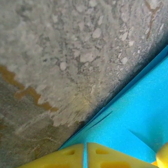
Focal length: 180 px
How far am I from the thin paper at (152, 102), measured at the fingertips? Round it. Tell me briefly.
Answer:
Looks like 2 in.
